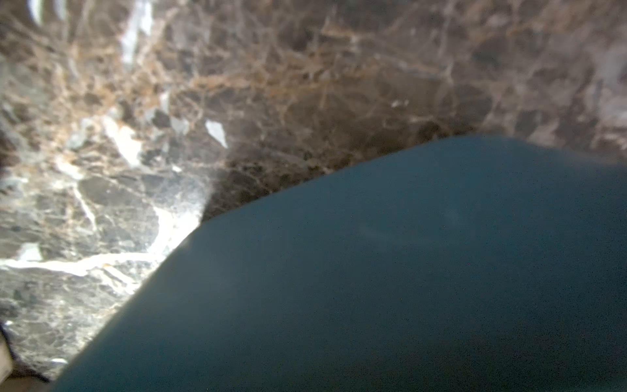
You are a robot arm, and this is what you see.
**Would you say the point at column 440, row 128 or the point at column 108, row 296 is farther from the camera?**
the point at column 108, row 296

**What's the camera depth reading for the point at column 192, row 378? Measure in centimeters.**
4.1 centimeters

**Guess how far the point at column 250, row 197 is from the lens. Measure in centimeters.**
8.1 centimeters

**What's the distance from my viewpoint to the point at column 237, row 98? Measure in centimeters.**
6.5 centimeters

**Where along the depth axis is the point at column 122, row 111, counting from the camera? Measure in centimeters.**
6.7 centimeters

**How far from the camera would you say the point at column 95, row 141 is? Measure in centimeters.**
7.1 centimeters

